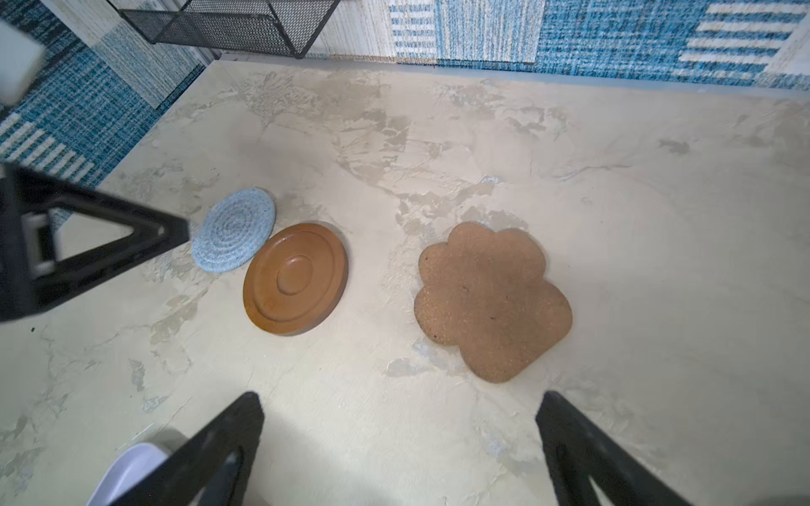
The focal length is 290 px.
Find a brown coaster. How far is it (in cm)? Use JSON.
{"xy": [487, 306], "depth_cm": 23.0}
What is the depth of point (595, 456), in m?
0.07
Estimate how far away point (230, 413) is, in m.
0.08
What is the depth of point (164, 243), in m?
0.18
